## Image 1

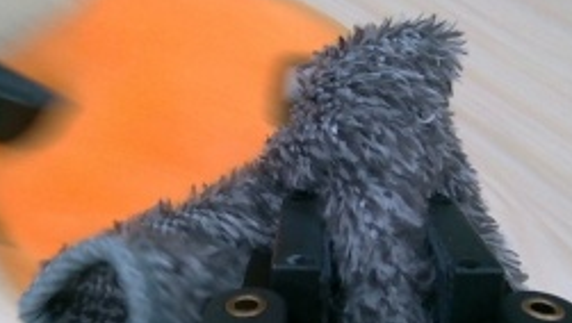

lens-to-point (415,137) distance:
0.093 m
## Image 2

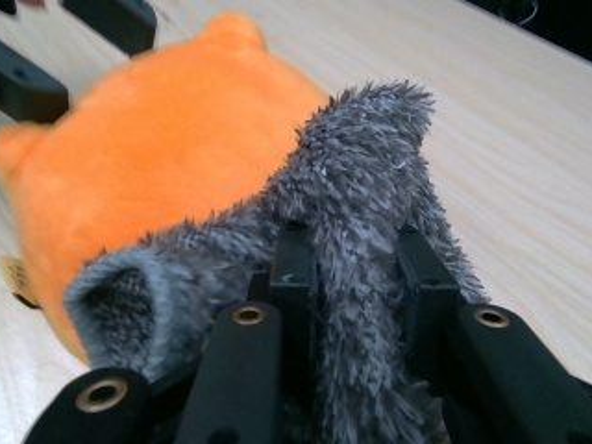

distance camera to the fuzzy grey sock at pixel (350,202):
0.088 m
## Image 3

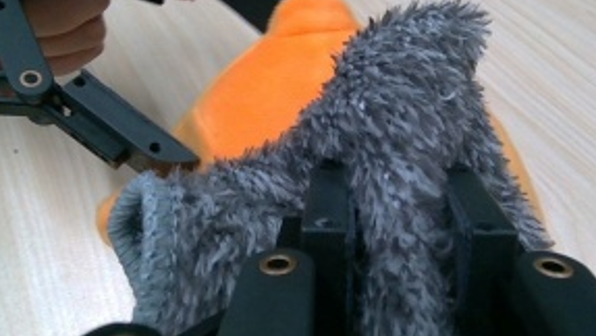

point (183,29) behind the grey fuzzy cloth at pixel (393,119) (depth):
0.229 m
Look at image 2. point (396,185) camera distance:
0.092 m
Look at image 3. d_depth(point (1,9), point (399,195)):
0.056 m
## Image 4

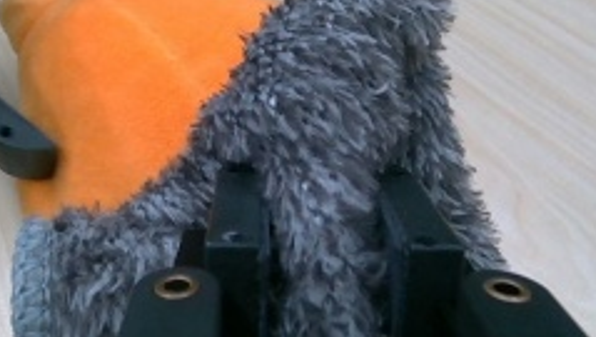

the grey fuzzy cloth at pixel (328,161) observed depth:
0.088 m
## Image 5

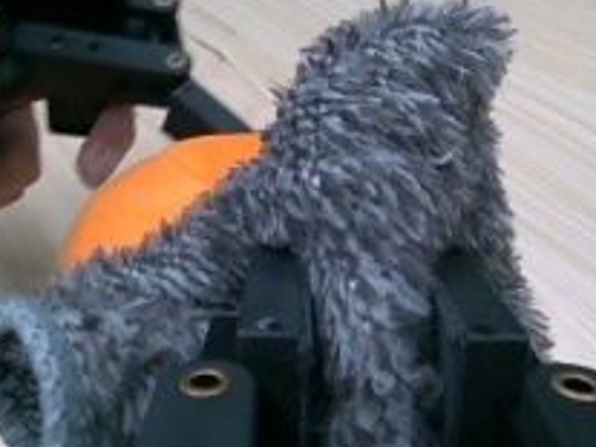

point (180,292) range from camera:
0.095 m
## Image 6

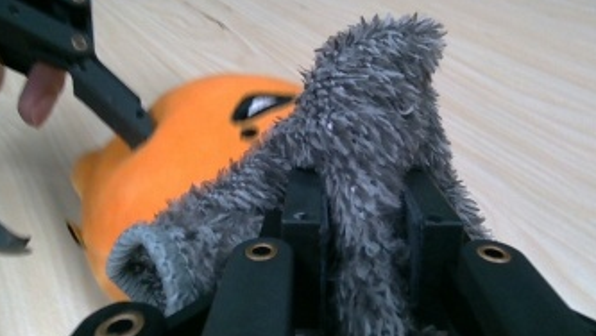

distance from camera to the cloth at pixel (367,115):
0.087 m
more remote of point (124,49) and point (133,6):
point (133,6)
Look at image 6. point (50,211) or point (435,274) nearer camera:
point (435,274)
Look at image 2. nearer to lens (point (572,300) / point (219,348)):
point (219,348)
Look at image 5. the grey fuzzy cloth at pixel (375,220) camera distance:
0.085 m
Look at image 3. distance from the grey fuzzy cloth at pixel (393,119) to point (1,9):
0.121 m
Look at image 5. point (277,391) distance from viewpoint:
0.072 m
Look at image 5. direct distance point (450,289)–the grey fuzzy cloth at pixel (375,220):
0.013 m
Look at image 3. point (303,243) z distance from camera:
0.072 m
